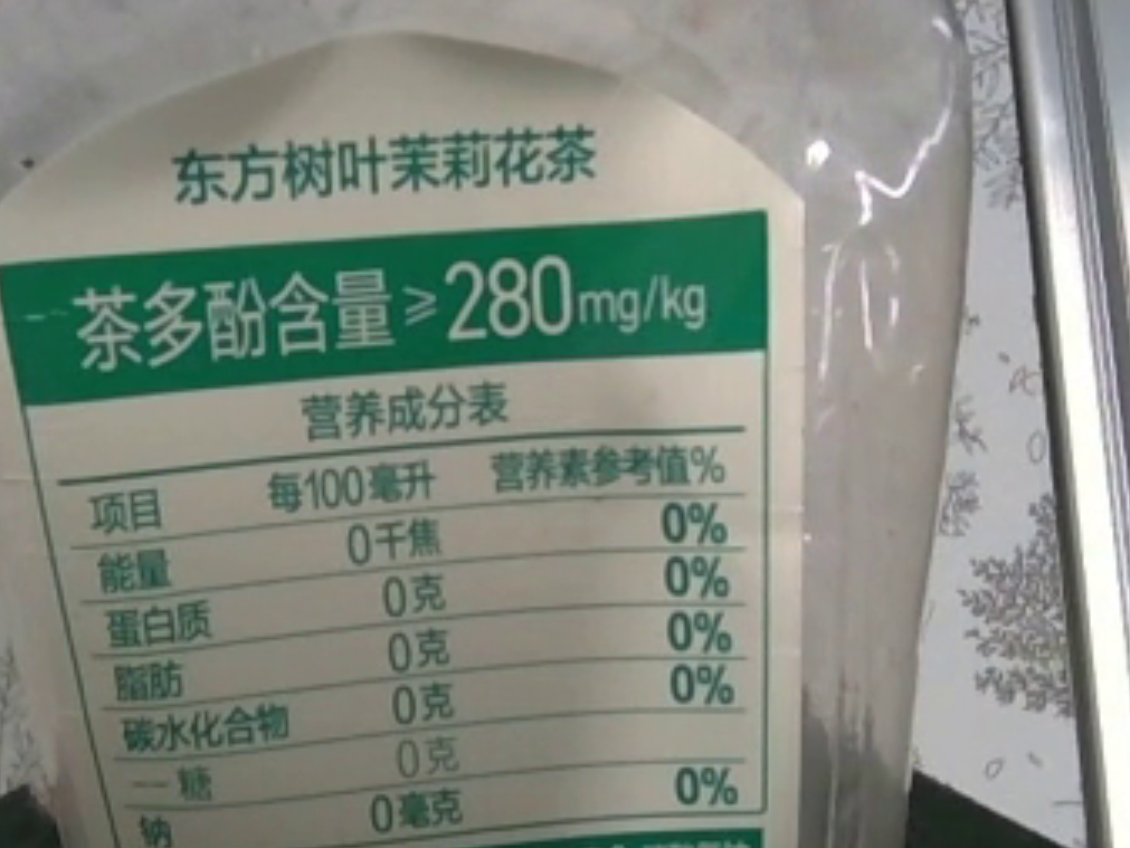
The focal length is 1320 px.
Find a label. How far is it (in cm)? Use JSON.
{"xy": [390, 353], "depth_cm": 6.9}
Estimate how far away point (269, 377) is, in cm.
6.8
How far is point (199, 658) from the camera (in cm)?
7.2
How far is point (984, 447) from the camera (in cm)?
33.1
